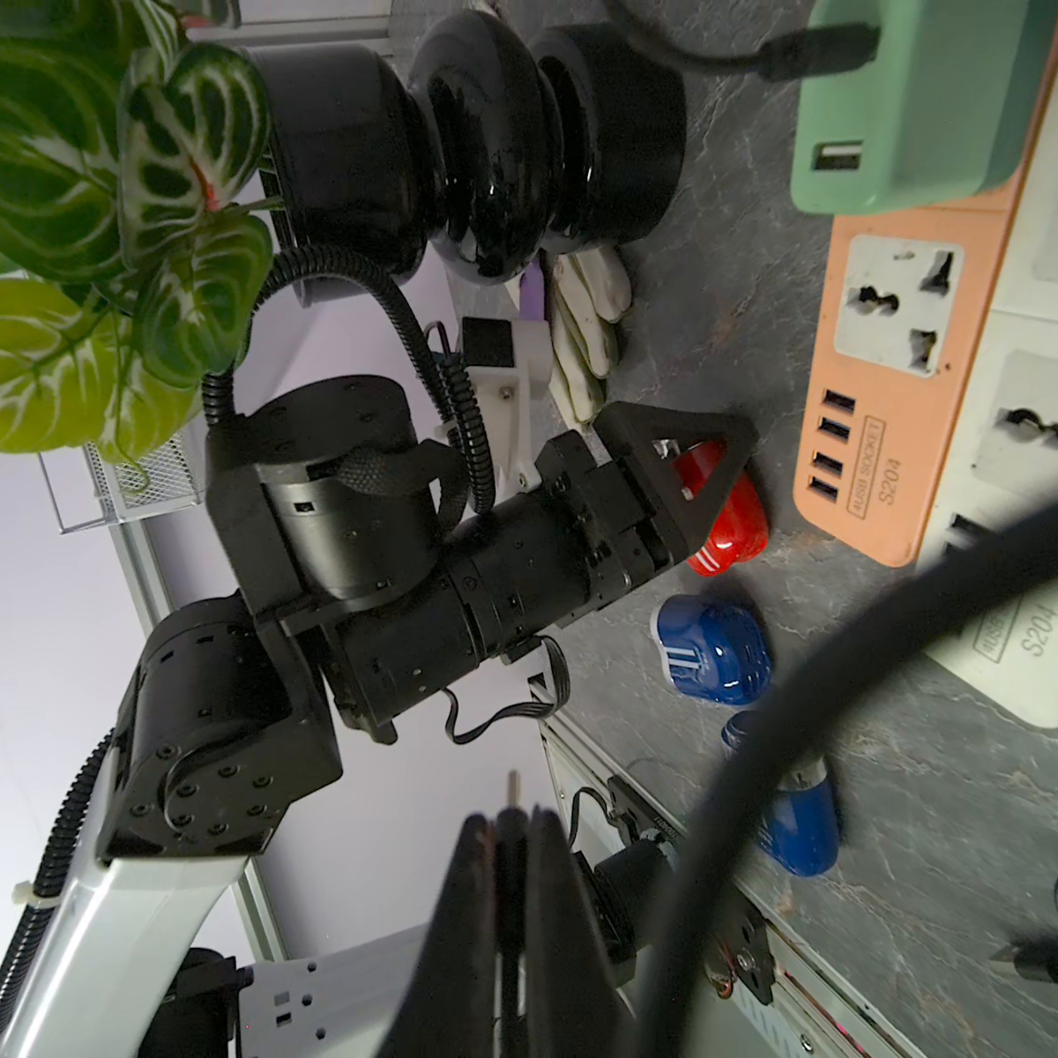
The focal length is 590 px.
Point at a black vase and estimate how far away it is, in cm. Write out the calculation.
Pixel: (524, 152)
Edges: (273, 164), (684, 129)
Apparent size = sqrt((684 - 273)^2 + (164 - 129)^2) = 412 px
Actual size: about 17.8 cm
Depth = focal length * actual size / apparent size = 590 * 17.8 / 412 = 25.5 cm
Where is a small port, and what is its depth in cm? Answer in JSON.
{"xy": [835, 156], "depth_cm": 13.1}
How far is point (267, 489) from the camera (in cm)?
18.3
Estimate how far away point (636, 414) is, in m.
0.248
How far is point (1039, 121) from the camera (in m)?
0.132
